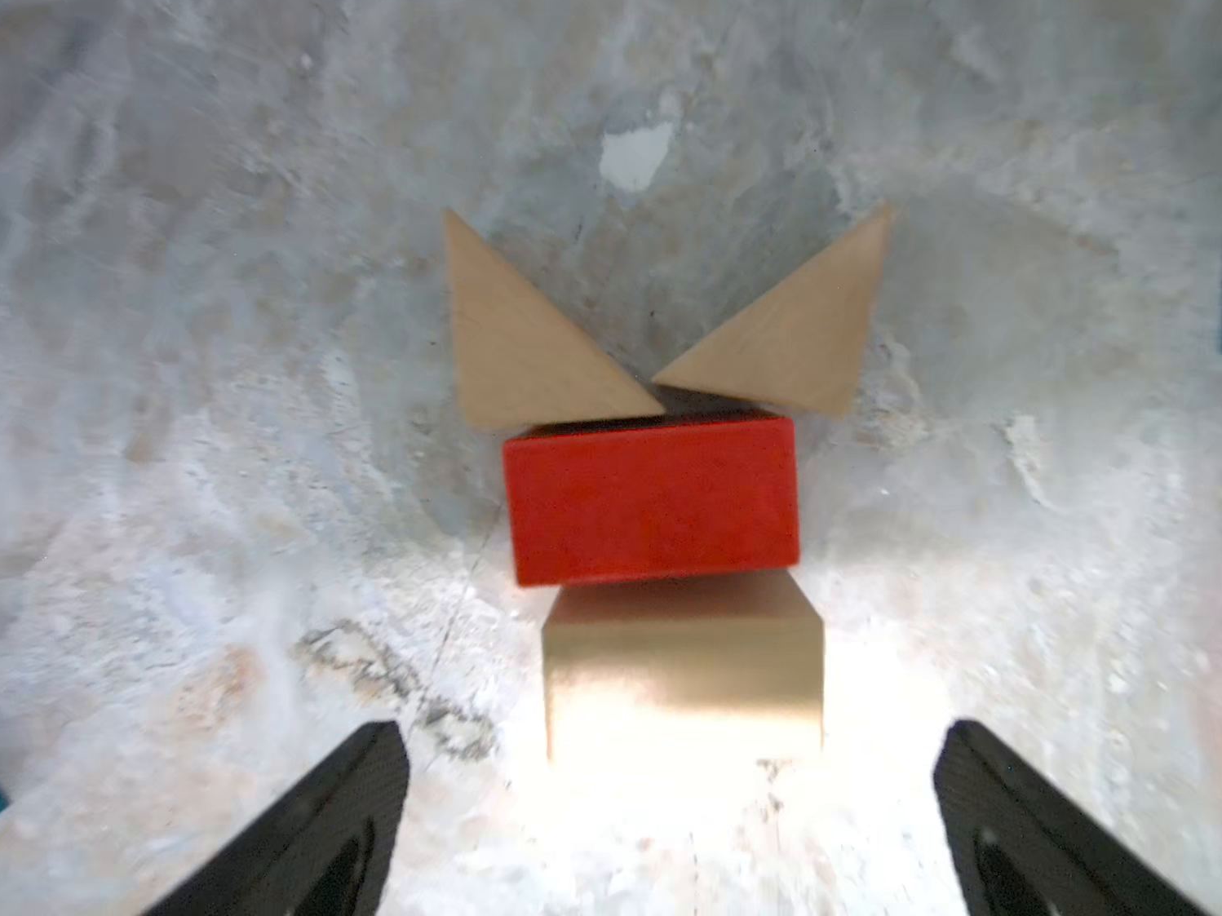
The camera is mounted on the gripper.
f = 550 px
**Question:** Treating the image as a 2D array with row 0 at the bottom, is the tan block at pixel [680, 666] in a lower-numbered row than the red block at pixel [651, 495]?
**Answer:** yes

**Question:** Suppose the gripper picks items starting from the bottom of the frame and working up. Which of the red block at pixel [651, 495] or the tan block at pixel [680, 666] does it pick second?
**Answer:** the red block

